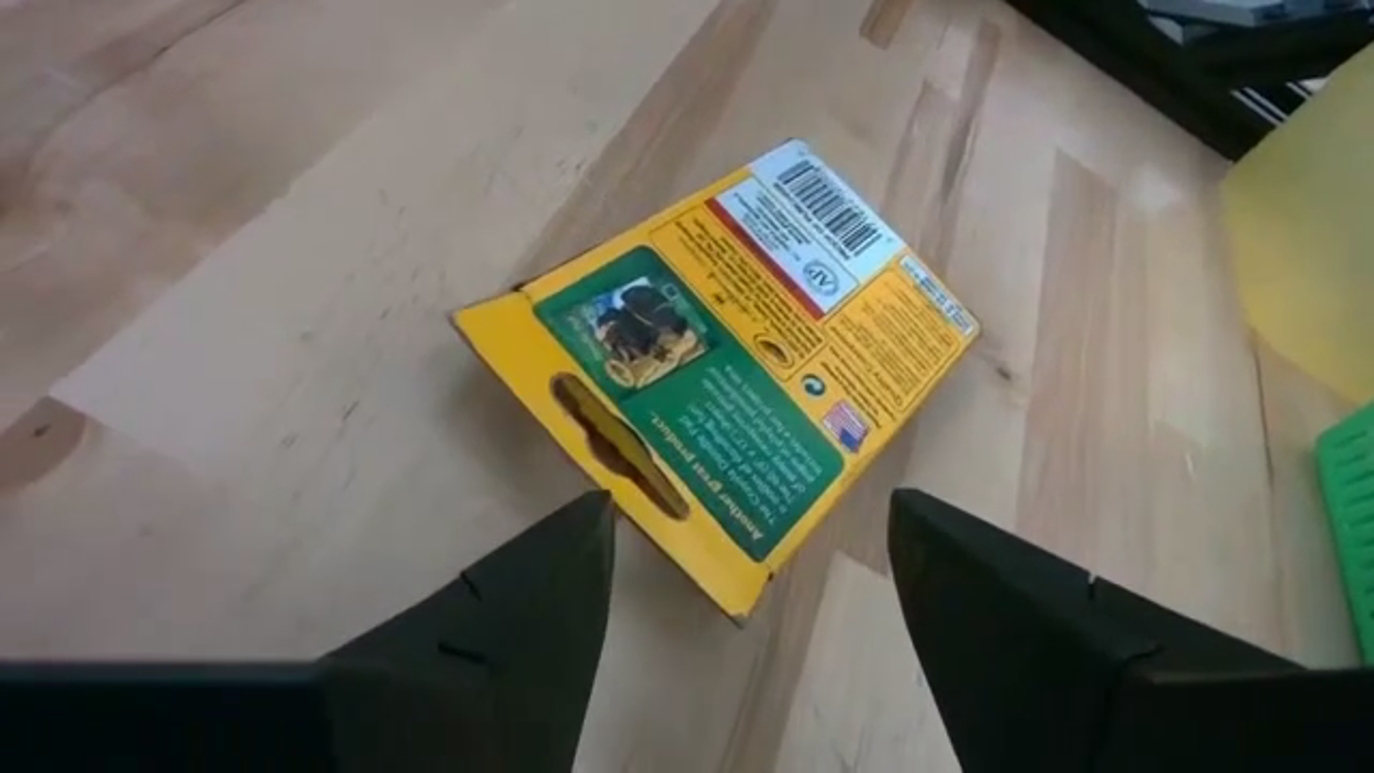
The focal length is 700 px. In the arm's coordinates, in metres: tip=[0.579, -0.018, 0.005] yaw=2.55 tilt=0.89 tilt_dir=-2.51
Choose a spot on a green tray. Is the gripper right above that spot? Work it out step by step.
Green tray: at (1338, 492)
Going straight down, the gripper lands at: (742, 523)
Offset right in the image ≈ 0.207 m
Offset up in the image ≈ 0.035 m
Image right, in the arm's axes = (cos(yaw), sin(yaw)) = (cos(2.55), sin(2.55)) = (-0.830, 0.558)
Image up, in the arm's axes = (-sin(yaw), cos(yaw)) = (-0.558, -0.830)
Move = offset right × image right + offset up × image up = 0.207 × (-0.830, 0.558) + 0.035 × (-0.558, -0.830) = (-0.191, 0.086) m
Target = tip + move = (0.579, -0.018) + (-0.191, 0.086) = (0.388, 0.068) m
Length of the move = √((-0.191)² + 0.086²) = 0.209 m
Lined up (within 0.02 m)? 0.209 ≥ 0.02, so no
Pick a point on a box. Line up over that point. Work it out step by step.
Box: at (726, 351)
Going straight down, the gripper lands at: (742, 523)
Offset right in the image ≈ -0.002 m
Offset up in the image ≈ 0.032 m
Image right, in the arm's axes = (cos(yaw), sin(yaw)) = (cos(2.55), sin(2.55)) = (-0.830, 0.558)
Image up, in the arm's axes = (-sin(yaw), cos(yaw)) = (-0.558, -0.830)
Move = offset right × image right + offset up × image up = -0.002 × (-0.830, 0.558) + 0.032 × (-0.558, -0.830) = (-0.016, -0.028) m
Target = tip + move = (0.579, -0.018) + (-0.016, -0.028) = (0.563, -0.046) m
Length of the move = √((-0.016)² + (-0.028)²) = 0.032 m
Lined up to begin with (within 0.02 m)? 0.032 ≥ 0.02, so no
